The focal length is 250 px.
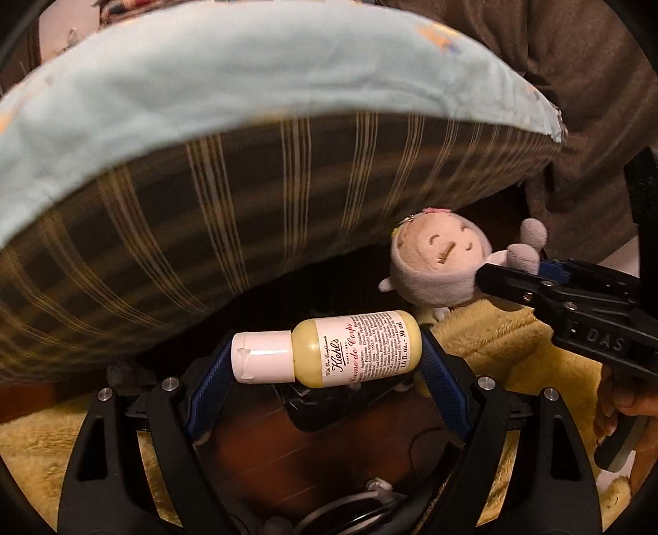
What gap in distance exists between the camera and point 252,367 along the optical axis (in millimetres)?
91

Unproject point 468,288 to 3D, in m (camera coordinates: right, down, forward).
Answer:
(0.089, 0.015, 0.145)

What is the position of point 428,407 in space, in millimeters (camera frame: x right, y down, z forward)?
(221, 316, 470)

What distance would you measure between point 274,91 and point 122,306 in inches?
5.48

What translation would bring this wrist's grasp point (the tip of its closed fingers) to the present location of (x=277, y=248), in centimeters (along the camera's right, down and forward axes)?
(-3.1, -4.5, 2.1)

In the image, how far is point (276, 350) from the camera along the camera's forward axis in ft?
0.309

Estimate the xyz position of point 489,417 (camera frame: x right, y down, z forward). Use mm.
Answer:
(46, 44, 53)

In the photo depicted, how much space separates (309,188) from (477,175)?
0.690ft

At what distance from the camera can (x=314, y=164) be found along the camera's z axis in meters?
0.117

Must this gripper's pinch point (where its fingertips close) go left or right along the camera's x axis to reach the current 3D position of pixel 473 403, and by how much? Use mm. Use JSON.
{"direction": "right", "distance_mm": 46}

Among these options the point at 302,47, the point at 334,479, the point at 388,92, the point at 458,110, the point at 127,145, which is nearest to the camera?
the point at 127,145

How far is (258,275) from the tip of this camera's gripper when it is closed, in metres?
0.071

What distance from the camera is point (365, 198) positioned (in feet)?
0.524

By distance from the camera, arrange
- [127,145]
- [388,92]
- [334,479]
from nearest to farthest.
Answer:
[127,145] → [388,92] → [334,479]

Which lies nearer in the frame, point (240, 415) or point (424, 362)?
point (424, 362)

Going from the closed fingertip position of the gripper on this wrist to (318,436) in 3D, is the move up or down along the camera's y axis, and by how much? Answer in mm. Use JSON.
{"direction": "down", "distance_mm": 294}

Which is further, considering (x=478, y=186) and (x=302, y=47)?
(x=478, y=186)

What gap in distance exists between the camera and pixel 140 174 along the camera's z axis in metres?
0.071

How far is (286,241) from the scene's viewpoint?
14.9 centimetres

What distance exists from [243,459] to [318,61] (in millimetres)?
564

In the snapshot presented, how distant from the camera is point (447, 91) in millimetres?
128

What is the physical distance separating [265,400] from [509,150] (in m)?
0.555

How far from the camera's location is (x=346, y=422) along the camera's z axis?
0.427 metres

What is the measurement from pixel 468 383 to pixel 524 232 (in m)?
0.126

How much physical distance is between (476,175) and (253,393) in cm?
49.8

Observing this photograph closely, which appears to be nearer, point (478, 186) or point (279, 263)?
point (279, 263)

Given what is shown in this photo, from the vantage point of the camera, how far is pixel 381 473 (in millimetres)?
384
